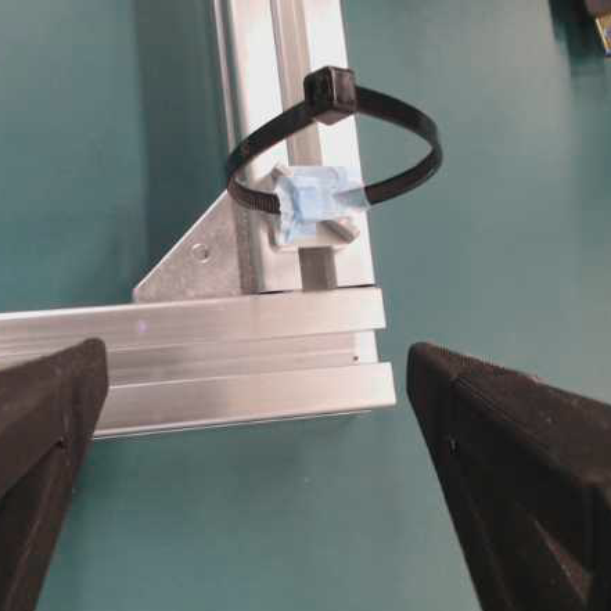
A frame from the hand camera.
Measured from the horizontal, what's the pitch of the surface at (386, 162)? 0 degrees
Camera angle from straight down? 18 degrees
